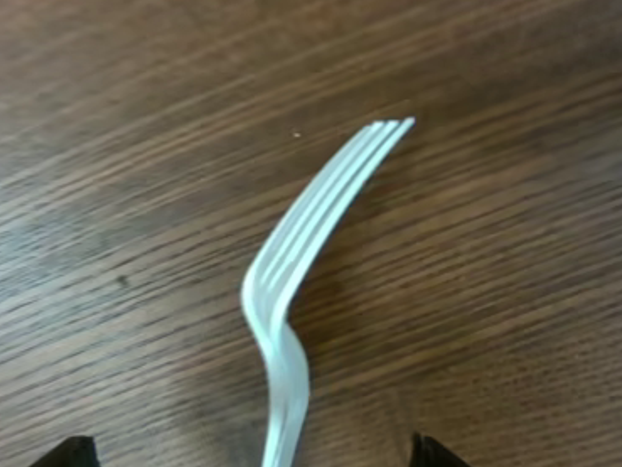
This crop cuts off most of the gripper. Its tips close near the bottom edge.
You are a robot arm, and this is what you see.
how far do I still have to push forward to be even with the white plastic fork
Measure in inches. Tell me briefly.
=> 1.4 in ahead.
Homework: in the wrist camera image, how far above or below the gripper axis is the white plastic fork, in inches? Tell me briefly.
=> Target offset 0.8 in up.
